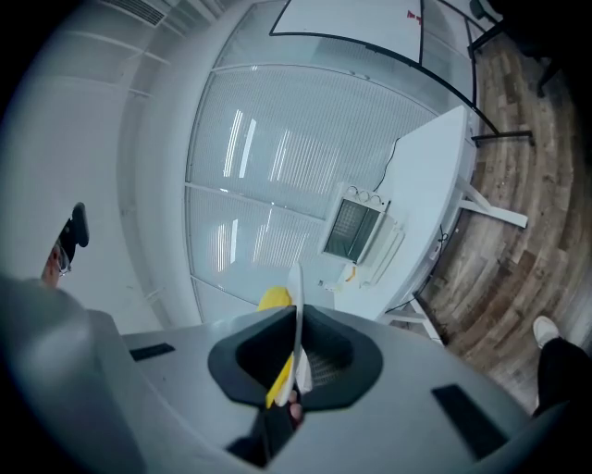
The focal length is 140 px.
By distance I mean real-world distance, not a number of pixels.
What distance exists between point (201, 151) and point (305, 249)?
1203 millimetres

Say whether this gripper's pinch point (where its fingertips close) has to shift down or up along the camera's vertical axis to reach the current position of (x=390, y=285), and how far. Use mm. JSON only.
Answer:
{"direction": "down", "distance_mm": 127}

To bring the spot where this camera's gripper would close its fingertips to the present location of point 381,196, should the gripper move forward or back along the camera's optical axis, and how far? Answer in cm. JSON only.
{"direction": "forward", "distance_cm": 50.2}

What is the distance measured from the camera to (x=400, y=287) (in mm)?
386

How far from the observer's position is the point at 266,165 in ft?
2.973

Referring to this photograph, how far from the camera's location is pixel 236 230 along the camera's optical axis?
1.110 m

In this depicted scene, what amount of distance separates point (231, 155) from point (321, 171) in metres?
0.682

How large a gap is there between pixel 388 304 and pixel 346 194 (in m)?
0.494

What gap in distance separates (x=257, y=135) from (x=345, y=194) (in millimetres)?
752

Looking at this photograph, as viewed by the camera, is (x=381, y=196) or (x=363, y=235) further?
(x=363, y=235)

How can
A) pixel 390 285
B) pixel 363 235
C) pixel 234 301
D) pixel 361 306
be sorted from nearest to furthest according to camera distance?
pixel 390 285 → pixel 361 306 → pixel 363 235 → pixel 234 301

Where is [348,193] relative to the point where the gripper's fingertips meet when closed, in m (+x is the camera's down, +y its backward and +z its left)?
(-0.251, -0.516, -0.240)

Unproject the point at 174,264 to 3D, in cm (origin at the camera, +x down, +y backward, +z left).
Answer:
(35.4, -138.3, 155.3)

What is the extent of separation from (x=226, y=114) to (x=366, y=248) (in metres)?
1.372

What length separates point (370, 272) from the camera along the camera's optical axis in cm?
54.7

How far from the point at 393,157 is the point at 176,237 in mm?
2037

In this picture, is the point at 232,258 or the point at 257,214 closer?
the point at 257,214

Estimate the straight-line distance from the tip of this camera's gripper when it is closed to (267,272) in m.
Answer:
1.165

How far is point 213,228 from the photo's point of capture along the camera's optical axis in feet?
3.746

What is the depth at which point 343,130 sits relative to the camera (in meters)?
0.752

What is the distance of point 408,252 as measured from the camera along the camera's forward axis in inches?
15.83

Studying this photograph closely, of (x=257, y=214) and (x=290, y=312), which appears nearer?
(x=290, y=312)

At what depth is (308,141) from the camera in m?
0.813

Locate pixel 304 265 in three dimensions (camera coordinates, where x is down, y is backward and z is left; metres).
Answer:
(0.240, -1.126, -0.049)

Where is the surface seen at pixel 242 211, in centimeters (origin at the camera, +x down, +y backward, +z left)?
(-19.2, -104.6, 44.1)

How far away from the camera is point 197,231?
3.898 feet

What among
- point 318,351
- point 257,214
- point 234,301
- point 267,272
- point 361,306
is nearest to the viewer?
point 318,351
